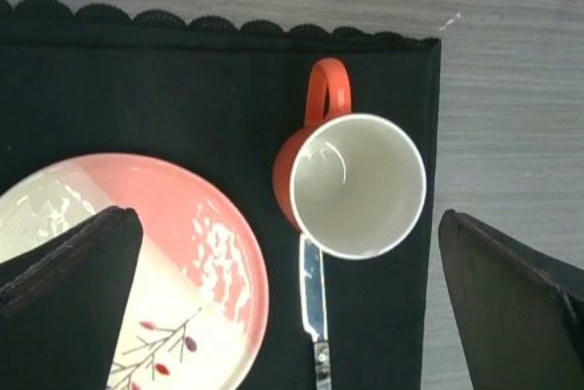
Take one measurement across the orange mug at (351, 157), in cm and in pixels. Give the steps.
True span ~ 8.0 cm
Endpoints: (287, 216), (391, 122)
Span in pixels = sqrt((391 - 287)**2 + (216 - 122)**2) = 140 px
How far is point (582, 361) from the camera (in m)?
0.08
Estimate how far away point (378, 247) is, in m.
0.30
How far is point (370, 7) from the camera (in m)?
0.41
